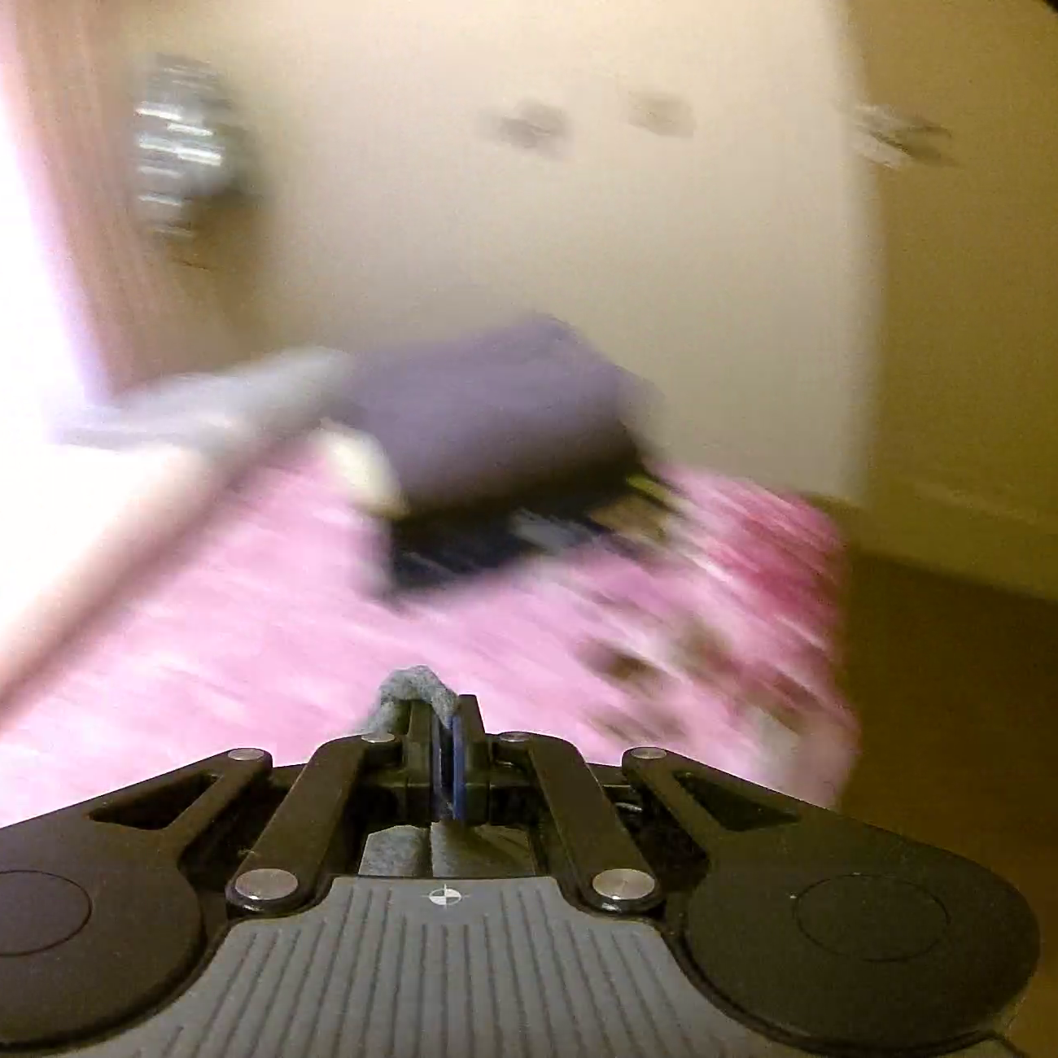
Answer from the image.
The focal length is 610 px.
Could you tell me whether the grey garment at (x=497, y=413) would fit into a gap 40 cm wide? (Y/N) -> Y.
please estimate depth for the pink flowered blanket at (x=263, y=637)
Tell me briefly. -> That's 62.6 cm.
